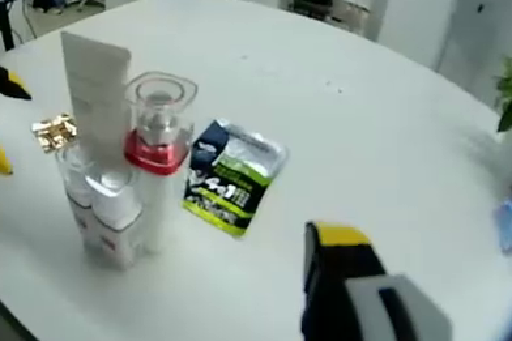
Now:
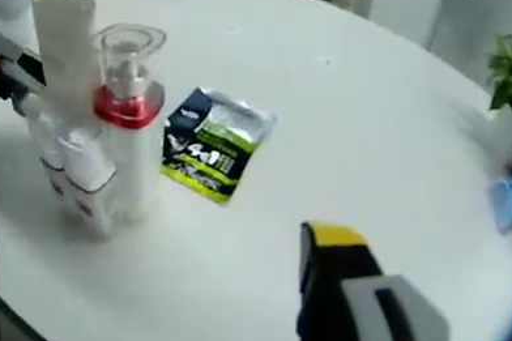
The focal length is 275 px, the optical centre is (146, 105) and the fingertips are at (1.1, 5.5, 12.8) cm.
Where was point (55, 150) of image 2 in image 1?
[83, 190]
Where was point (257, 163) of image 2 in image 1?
[271, 197]
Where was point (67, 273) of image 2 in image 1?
[85, 299]
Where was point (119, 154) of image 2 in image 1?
[146, 196]
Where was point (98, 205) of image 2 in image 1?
[123, 241]
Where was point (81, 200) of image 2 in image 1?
[106, 236]
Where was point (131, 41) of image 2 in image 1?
[164, 92]
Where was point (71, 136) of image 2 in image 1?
[103, 180]
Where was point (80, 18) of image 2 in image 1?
[113, 66]
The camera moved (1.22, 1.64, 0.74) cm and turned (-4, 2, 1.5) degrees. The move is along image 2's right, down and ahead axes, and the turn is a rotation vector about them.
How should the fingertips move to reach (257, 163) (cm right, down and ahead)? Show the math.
In image 1: (271, 197)
Lens distortion: too large to triangulate
Depth by eye ≈ 27.9 cm
Right of the camera ≈ 12.1 cm
Down from the camera ≈ 6.4 cm
From the fingertips = (right, down, depth) - fingertips = (12.1, 6.4, 27.9) - (1.1, 5.5, 12.8) = (11.0, 0.9, 15.1) cm
Between the fingers? no
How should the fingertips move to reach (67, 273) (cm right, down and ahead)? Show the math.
In image 1: (85, 299)
Lens distortion: too large to triangulate
Depth by eye ≈ 18.8 cm
Right of the camera ≈ -6.5 cm
Down from the camera ≈ 13.9 cm
From the fingertips = (right, down, depth) - fingertips = (-6.5, 13.9, 18.8) - (1.1, 5.5, 12.8) = (-7.6, 8.4, 6.0) cm
Between the fingers? no
